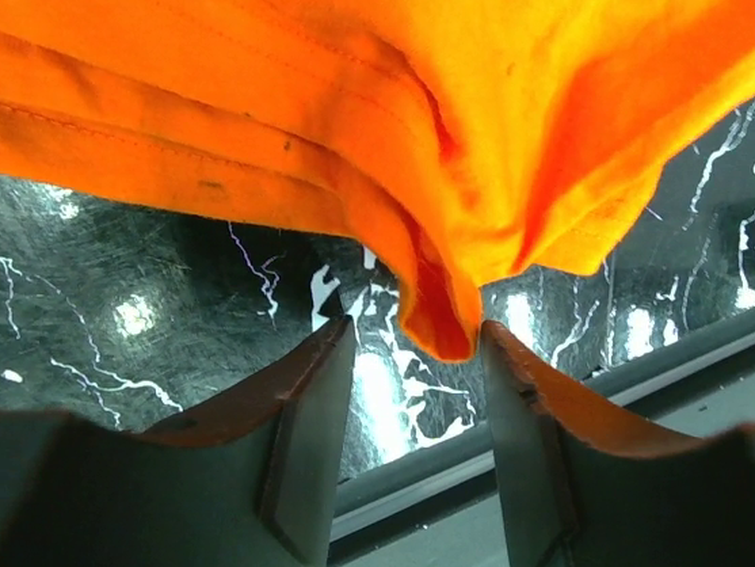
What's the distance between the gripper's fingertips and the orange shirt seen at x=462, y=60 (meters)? 0.075 m
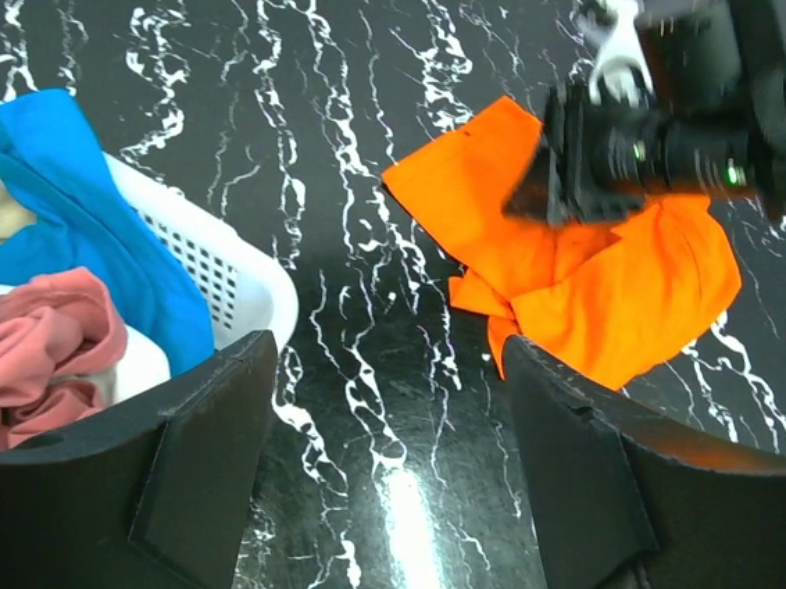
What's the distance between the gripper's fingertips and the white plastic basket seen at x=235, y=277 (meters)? 0.210 m
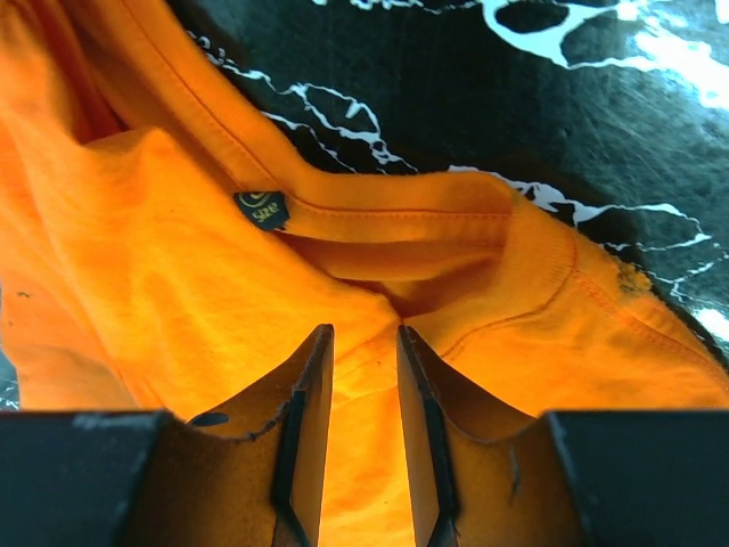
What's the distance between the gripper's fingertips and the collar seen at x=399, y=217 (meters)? 0.044 m
